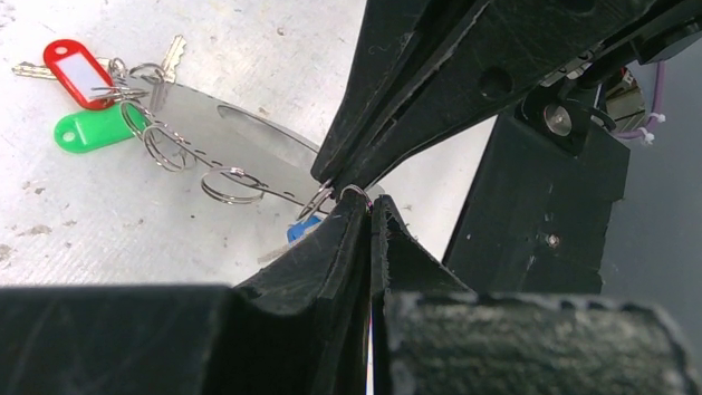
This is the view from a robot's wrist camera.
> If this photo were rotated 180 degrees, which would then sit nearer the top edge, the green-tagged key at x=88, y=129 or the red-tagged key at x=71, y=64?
the green-tagged key
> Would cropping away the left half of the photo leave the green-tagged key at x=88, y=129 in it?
no
